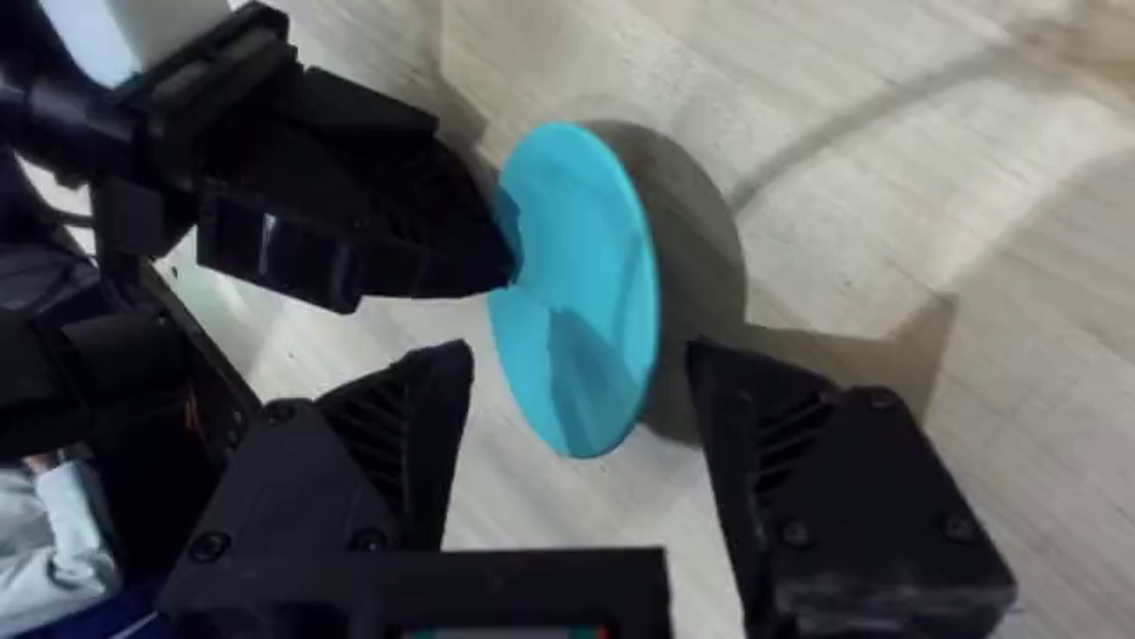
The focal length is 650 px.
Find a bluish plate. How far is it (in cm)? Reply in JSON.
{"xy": [573, 316], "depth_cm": 22.1}
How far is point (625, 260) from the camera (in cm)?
18.7
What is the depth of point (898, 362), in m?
0.190
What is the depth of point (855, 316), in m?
0.194
